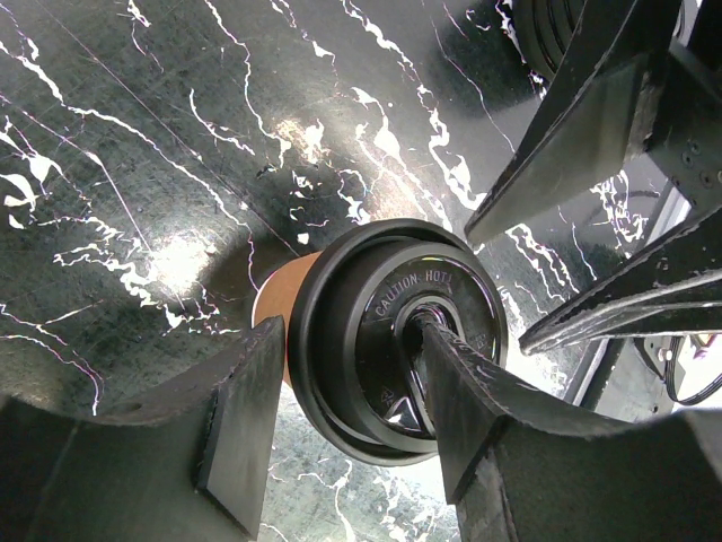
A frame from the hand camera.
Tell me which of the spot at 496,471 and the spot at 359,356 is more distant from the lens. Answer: The spot at 359,356
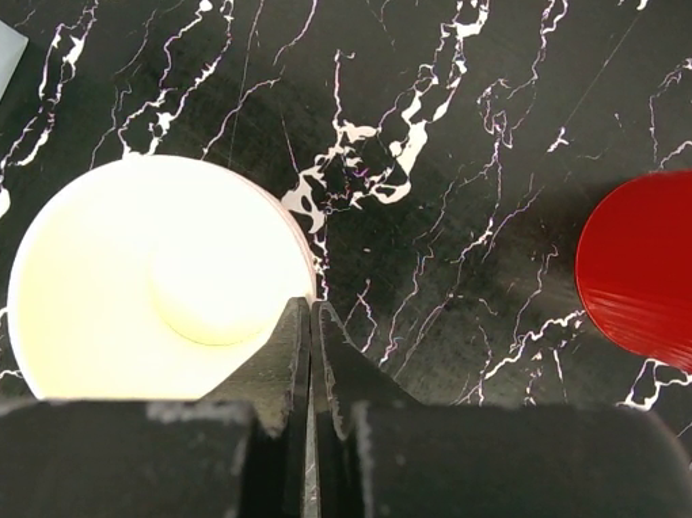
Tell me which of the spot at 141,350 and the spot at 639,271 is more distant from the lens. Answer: The spot at 639,271
